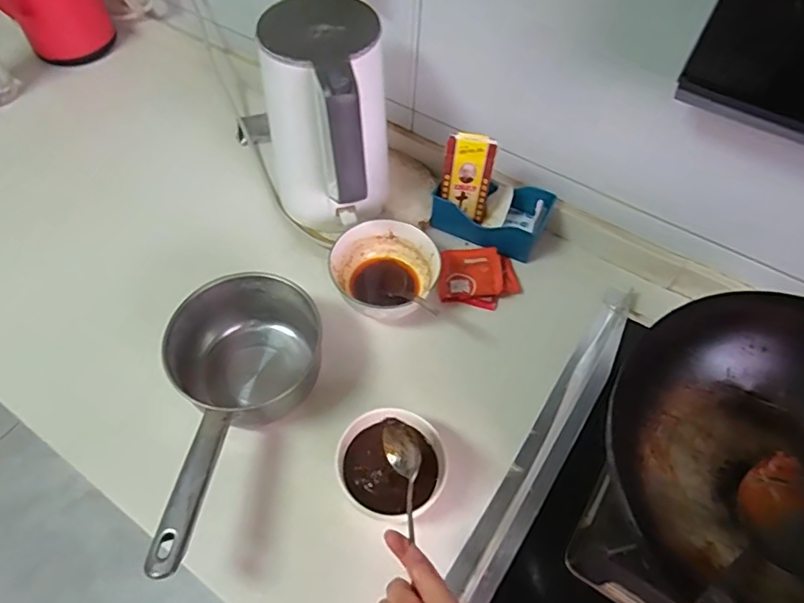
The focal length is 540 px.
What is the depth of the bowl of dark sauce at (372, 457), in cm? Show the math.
Opposite edges: (391, 408), (391, 522)
Physical size ≈ 11.2 cm
Apparent size = 522 - 408 = 114 px
Distance = focal length · physical size / apparent size = 540 · 11.2 / 114 = 53.1 cm
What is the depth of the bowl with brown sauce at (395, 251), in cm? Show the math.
Opposite edges: (328, 267), (441, 267)
Physical size ≈ 13.2 cm
Apparent size = 441 - 328 = 113 px
Distance = focal length · physical size / apparent size = 540 · 13.2 / 113 = 63.1 cm
